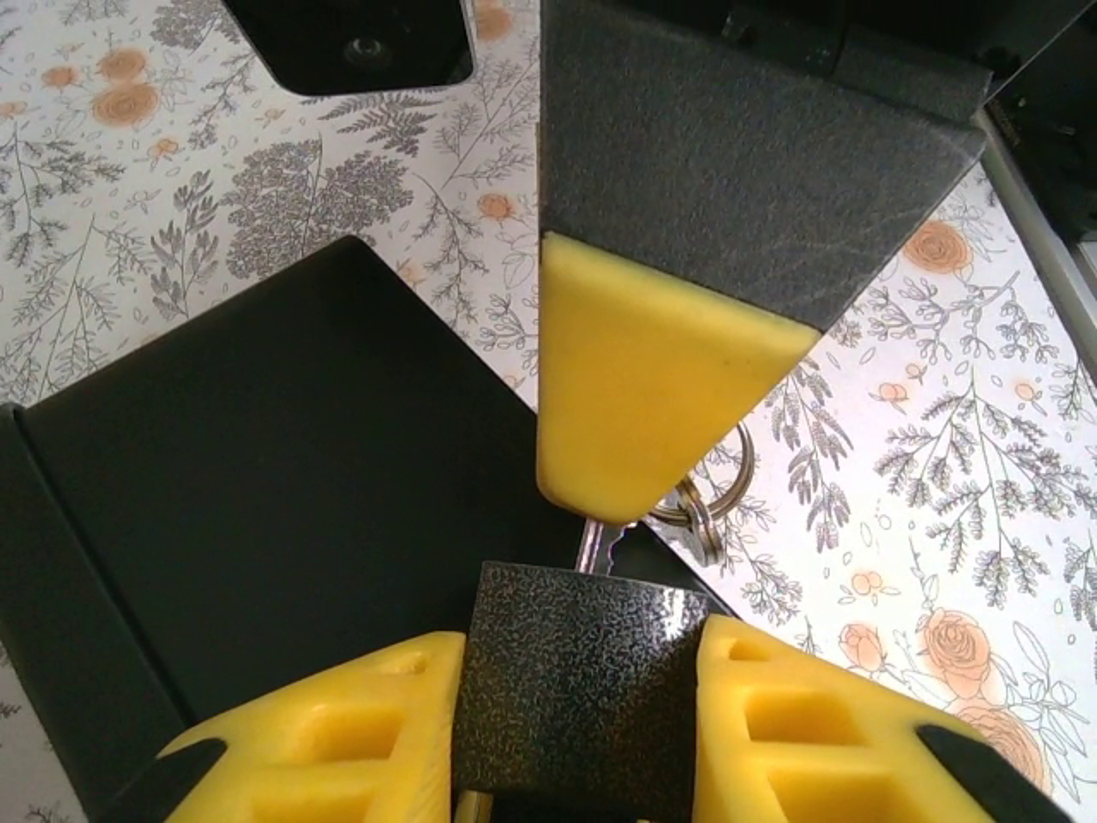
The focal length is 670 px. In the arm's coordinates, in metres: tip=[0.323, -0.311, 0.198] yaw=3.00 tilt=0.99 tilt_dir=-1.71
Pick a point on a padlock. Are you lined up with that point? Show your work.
Padlock: at (583, 688)
Where the gripper would land, going straight down: (567, 657)
Gap right in the image: about 0.002 m
Gap up in the image: about -0.006 m
Image right, in the arm's axes = (cos(yaw), sin(yaw)) = (cos(3.00), sin(3.00)) = (-0.990, 0.141)
Image up, in the arm's axes = (-sin(yaw), cos(yaw)) = (-0.141, -0.990)
Move = gap right * image right + gap up * image up = 0.002 * (-0.990, 0.141) + (-0.006) * (-0.141, -0.990) = (-0.001, 0.006) m
Target = tip + move = (0.323, -0.311) + (-0.001, 0.006) = (0.322, -0.305) m
Length of the move = sqrt((-0.001)^2 + 0.006^2) = 0.006 m
Lined up (within 0.02 m)? 0.006 < 0.02, so yes
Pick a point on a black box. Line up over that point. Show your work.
Black box: at (259, 465)
Where the gripper would land, going straight down: (567, 657)
Gap right in the image: about -0.055 m
Gap up in the image: about 0.035 m
Image right, in the arm's axes = (cos(yaw), sin(yaw)) = (cos(3.00), sin(3.00)) = (-0.990, 0.141)
Image up, in the arm's axes = (-sin(yaw), cos(yaw)) = (-0.141, -0.990)
Move = gap right * image right + gap up * image up = -0.055 * (-0.990, 0.141) + 0.035 * (-0.141, -0.990) = (0.050, -0.042) m
Target = tip + move = (0.323, -0.311) + (0.050, -0.042) = (0.373, -0.353) m
Length of the move = sqrt(0.050^2 + (-0.042)^2) = 0.065 m
Lined up before moving (within 0.02 m)? 0.065 >= 0.02, so no
